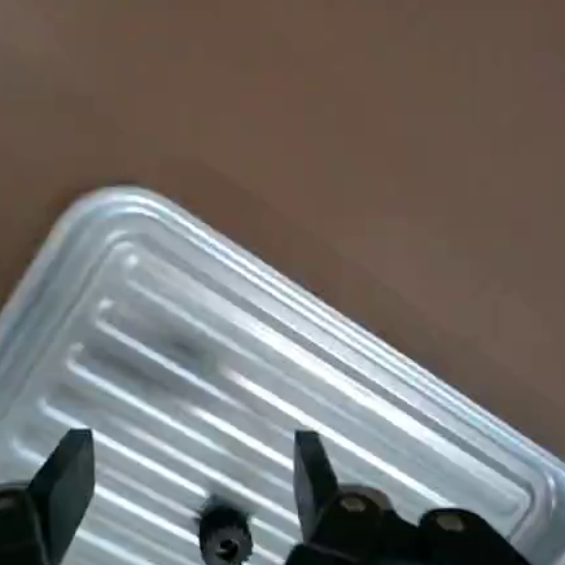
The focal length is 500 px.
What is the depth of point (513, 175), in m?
0.20
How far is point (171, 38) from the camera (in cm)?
18.4
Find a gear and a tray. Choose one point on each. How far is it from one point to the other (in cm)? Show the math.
Gear: at (224, 535), depth: about 20.0 cm
Tray: at (147, 332), depth: about 19.6 cm
Difference across the image: about 8.7 cm
Depth difference = 20.0 - 19.6 = 0.4 cm
Straight-line distance = sqrt(difference across the image^2 + depth difference^2) = sqrt(8.7^2 + 0.4^2) = 8.7 cm
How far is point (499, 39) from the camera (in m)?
0.20
